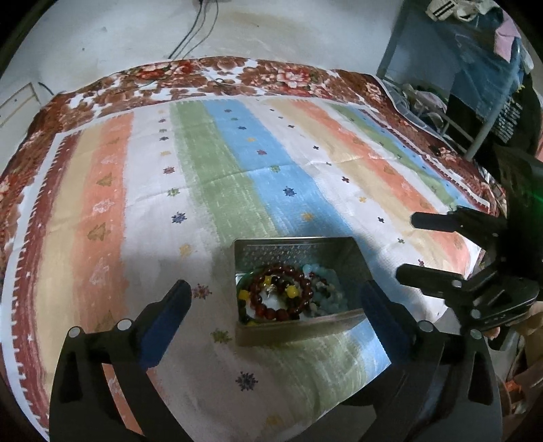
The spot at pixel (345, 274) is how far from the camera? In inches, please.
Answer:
9.9 in from the camera.
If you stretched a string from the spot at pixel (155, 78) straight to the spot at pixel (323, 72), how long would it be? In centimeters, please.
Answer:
They're about 83.0 cm apart.
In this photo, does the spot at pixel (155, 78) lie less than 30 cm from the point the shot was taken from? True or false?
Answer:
false
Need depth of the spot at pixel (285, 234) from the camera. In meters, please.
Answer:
Roughly 0.306 m.
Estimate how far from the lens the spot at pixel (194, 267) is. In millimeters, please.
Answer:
It's about 240 mm away.
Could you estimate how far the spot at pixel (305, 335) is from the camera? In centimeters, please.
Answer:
Close to 19.2 cm.
